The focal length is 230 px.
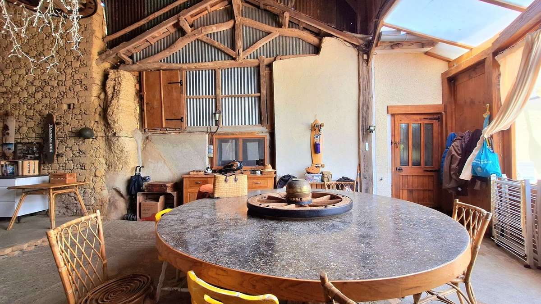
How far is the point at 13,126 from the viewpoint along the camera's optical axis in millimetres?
4945

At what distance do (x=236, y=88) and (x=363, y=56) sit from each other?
2810 millimetres

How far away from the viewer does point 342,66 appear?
4863mm

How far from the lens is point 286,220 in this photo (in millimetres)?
1582

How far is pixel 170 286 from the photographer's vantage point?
238 cm

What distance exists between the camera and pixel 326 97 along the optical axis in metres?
4.91

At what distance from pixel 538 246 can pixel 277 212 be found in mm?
3255

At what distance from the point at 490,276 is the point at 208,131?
16.7ft

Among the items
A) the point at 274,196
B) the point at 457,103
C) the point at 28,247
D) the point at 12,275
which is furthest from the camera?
the point at 457,103

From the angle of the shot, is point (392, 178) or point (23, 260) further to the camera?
point (392, 178)

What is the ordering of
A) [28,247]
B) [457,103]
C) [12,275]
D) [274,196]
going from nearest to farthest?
[274,196] < [12,275] < [28,247] < [457,103]

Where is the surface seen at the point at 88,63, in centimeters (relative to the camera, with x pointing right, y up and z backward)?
(-384, 187, -488)

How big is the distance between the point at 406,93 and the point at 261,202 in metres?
4.44

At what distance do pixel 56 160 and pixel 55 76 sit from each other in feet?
5.89

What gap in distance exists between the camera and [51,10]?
437 centimetres

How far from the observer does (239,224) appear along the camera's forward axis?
1.50m

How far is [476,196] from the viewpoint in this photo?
3.93 metres

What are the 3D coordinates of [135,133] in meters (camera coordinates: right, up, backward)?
(-3.09, 0.41, -5.32)

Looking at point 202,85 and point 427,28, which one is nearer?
point 427,28

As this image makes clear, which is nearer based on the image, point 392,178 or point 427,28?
point 427,28

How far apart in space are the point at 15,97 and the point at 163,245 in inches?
255

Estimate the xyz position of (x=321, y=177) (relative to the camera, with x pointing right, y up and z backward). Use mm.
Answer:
(1014, -505, -4629)

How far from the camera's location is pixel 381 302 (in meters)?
2.12
